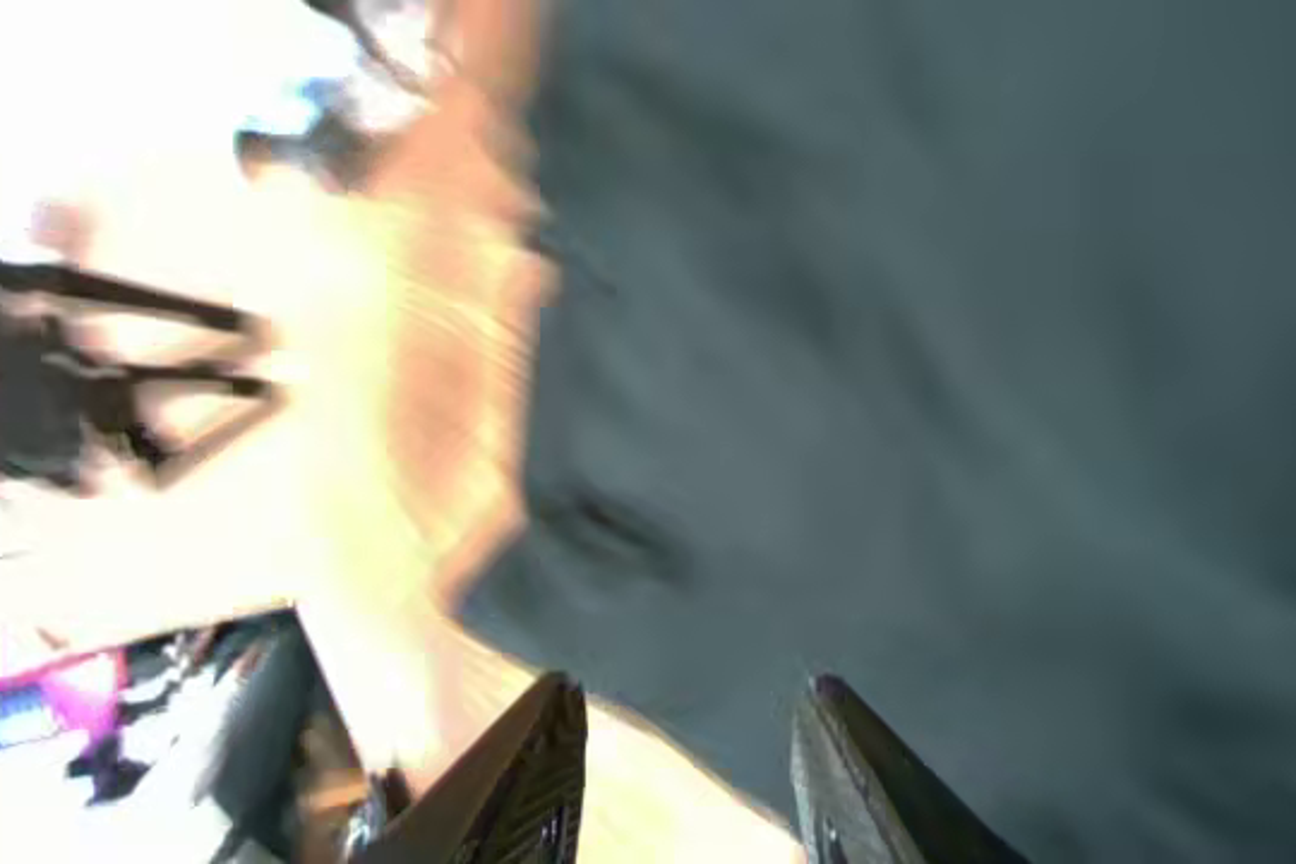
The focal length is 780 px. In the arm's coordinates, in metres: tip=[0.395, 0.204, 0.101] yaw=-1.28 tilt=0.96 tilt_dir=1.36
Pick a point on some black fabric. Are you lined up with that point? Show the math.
Black fabric: pixel (1006, 358)
Spot straight below the gripper: (1091, 589)
Offset right in the picture ≈ -0.019 m
Offset up in the picture ≈ 0.048 m
Picture right, in the arm's axes = (cos(yaw), sin(yaw)) = (cos(-1.28), sin(-1.28)) = (0.287, -0.958)
Picture up, in the arm's axes = (-sin(yaw), cos(yaw)) = (0.958, 0.287)
Move = offset right * picture right + offset up * picture up = -0.019 * (0.287, -0.958) + 0.048 * (0.958, 0.287) = (0.041, 0.032) m
Target = tip + move = (0.395, 0.204) + (0.041, 0.032) = (0.436, 0.236) m
Length of the move = sqrt(0.041^2 + 0.032^2) = 0.052 m
Lined up (within 0.02 m)? 0.052 >= 0.02, so no
